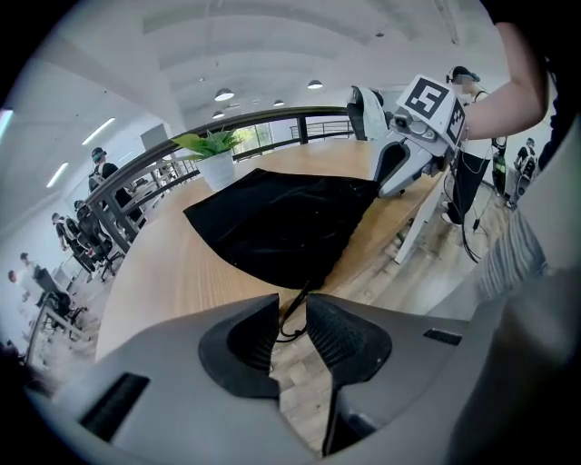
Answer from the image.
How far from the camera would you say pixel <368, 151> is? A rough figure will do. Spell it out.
twenty inches

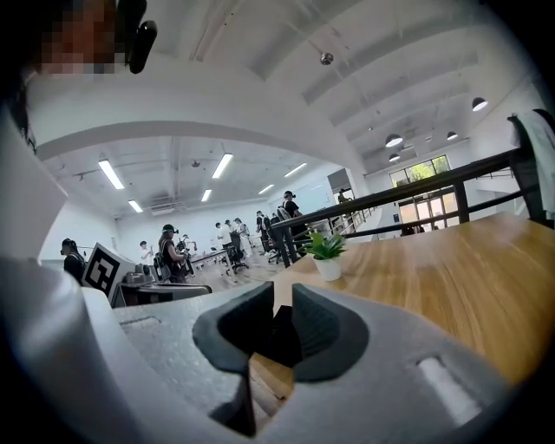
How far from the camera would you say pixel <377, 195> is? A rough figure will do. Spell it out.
twenty-seven inches

